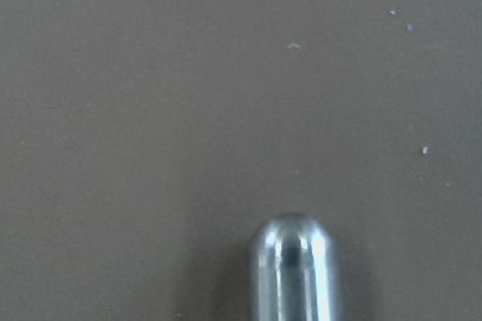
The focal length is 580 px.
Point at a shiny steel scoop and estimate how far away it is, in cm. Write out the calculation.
Pixel: (295, 304)
Edge pixels: (251, 305), (339, 301)
Apparent size = √((339 − 251)² + (305 − 301)²) = 88 px
True size ≈ 2.4 cm
Distance = focal length × true size ÷ apparent size = 580 × 2.4 ÷ 88 = 15.8 cm
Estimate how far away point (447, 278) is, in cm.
16.5
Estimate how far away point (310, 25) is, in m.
0.18
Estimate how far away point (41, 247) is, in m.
0.17
